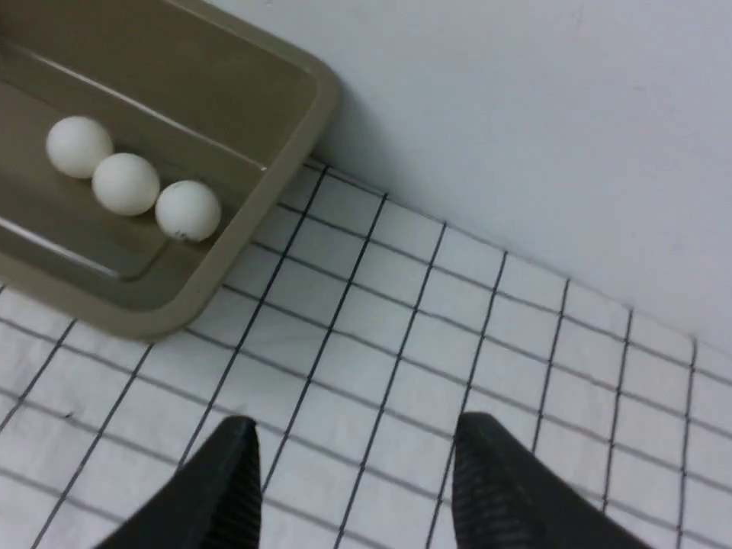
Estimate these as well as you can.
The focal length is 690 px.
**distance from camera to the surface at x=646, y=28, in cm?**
Approximately 34.0 cm.

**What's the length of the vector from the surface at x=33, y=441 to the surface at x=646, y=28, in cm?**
Approximately 37.8 cm.

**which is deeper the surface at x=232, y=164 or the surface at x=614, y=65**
The surface at x=232, y=164.

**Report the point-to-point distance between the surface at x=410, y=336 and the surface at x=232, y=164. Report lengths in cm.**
Approximately 17.6 cm.

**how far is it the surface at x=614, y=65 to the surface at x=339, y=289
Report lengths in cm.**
Approximately 21.0 cm.

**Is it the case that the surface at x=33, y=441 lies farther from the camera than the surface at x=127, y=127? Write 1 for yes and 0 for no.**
0

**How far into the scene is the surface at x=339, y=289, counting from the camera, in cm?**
Approximately 46.1 cm.

